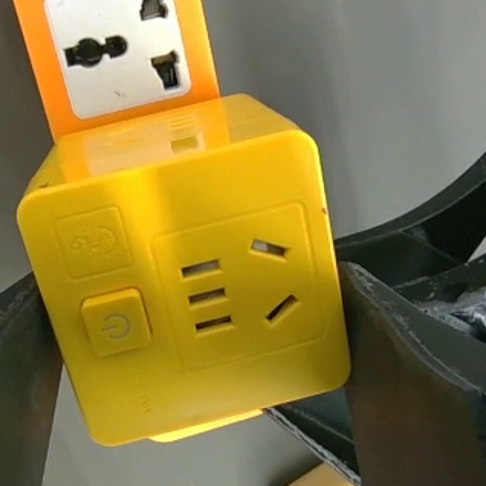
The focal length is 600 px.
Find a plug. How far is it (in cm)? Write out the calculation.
Pixel: (174, 226)
Opposite edges: (46, 304), (331, 234)
Size in pixels = √((331 - 46)² + (304 - 234)²) = 293 px
True size ≈ 5.5 cm
Distance from the camera = focal length · true size / size in pixels = 600 · 5.5 / 293 = 11.3 cm
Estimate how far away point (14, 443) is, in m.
0.11
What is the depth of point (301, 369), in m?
0.12
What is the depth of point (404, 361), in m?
0.10
